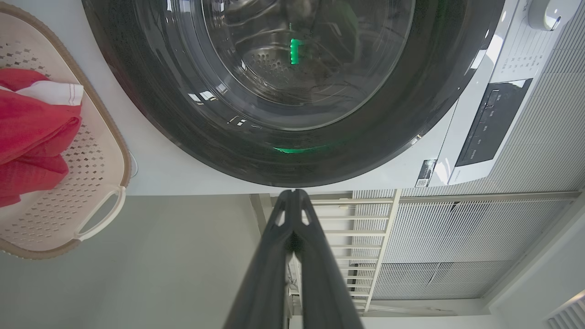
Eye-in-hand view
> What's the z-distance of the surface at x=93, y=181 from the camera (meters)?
0.416m
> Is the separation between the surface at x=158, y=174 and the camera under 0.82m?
yes
